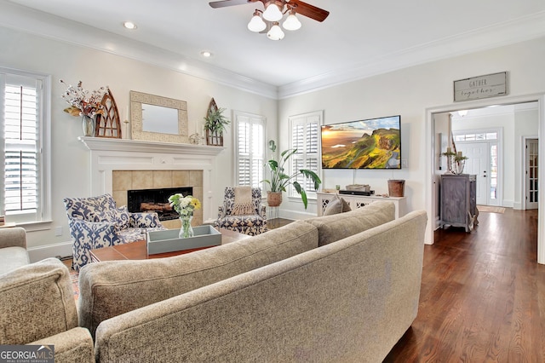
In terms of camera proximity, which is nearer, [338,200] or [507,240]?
[338,200]

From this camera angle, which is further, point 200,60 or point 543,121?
point 200,60

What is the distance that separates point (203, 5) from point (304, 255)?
3208mm

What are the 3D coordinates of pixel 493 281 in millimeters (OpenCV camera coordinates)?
(2247, 1017, 2850)

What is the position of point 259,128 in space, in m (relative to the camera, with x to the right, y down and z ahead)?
(-0.28, -1.14, 5.99)

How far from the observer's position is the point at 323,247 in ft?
3.78

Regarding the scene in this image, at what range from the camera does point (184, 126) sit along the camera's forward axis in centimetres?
469

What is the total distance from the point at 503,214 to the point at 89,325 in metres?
8.46

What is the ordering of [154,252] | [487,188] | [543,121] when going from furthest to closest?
1. [487,188]
2. [543,121]
3. [154,252]

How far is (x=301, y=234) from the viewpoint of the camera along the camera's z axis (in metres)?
1.31

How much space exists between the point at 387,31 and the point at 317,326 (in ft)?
13.0

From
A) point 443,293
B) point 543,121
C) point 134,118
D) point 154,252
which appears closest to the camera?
point 154,252

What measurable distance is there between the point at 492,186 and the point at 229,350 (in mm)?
9862

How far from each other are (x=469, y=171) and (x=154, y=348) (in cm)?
1010

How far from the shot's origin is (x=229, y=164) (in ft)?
17.8

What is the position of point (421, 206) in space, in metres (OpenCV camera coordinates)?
(2.30, 0.39, 4.32)

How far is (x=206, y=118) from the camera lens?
4984mm

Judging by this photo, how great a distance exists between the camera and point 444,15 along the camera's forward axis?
336 centimetres

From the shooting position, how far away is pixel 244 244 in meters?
1.10

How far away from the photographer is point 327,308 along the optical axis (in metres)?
1.09

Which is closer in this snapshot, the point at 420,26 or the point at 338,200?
the point at 338,200

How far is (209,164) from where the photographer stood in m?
5.03

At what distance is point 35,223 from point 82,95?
1.67 metres
